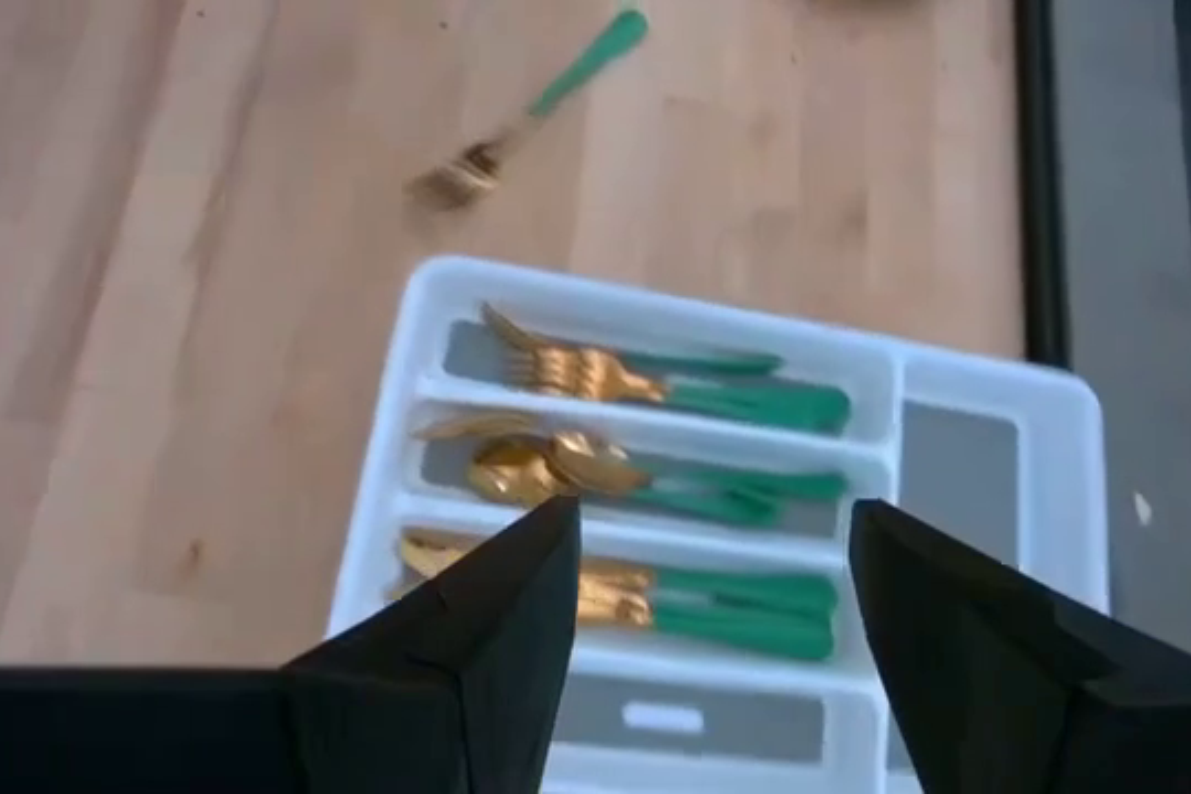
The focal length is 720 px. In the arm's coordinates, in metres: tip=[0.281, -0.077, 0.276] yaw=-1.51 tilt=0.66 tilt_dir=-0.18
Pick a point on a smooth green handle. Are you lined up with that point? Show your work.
Smooth green handle: at (784, 636)
Going straight down, the gripper lands at: (575, 581)
Gap right in the picture ≈ 0.110 m
Gap up in the picture ≈ -0.028 m
Picture right, in the arm's axes = (cos(yaw), sin(yaw)) = (cos(-1.51), sin(-1.51)) = (0.061, -0.998)
Picture up, in the arm's axes = (-sin(yaw), cos(yaw)) = (0.998, 0.061)
Move = gap right × picture right + gap up × picture up = 0.110 × (0.061, -0.998) + (-0.028) × (0.998, 0.061) = (-0.021, -0.111) m
Goal = tip + move = (0.281, -0.077) + (-0.021, -0.111) = (0.260, -0.188) m
Distance to move = √((-0.021)² + (-0.111)²) = 0.113 m
Lined up (within 0.02 m)? 0.113 ≥ 0.02, so no
